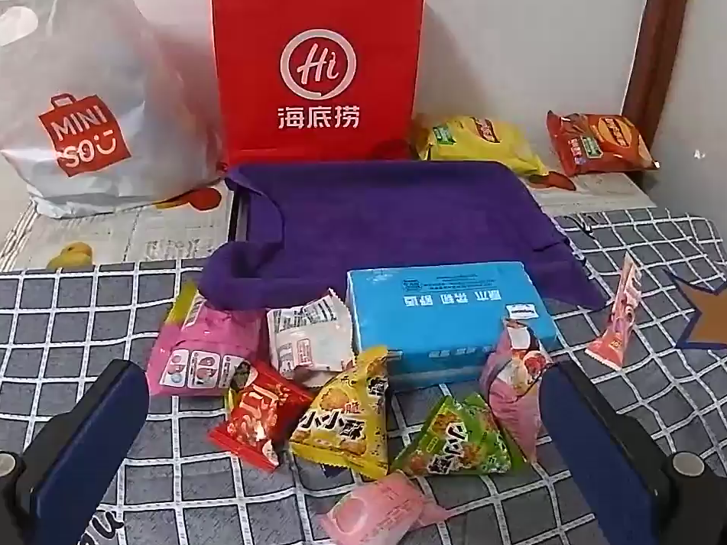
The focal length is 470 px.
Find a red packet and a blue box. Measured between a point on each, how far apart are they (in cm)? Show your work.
Red packet: at (610, 345), depth ≈ 37.1 cm
Blue box: at (439, 318), depth ≈ 33.7 cm
Offset in the image plane ≈ 17.7 cm
Depth offset = 37.1 - 33.7 = 3.4 cm
Straight-line distance = sqrt(offset in the image plane^2 + depth offset^2) = sqrt(17.7^2 + 3.4^2) = 18.0 cm
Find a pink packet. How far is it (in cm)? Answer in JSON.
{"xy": [376, 514], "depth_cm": 24.3}
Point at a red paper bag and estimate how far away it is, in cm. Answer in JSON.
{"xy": [316, 38], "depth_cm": 47.9}
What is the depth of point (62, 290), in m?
0.395
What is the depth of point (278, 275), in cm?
44.3
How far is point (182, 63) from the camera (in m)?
0.589
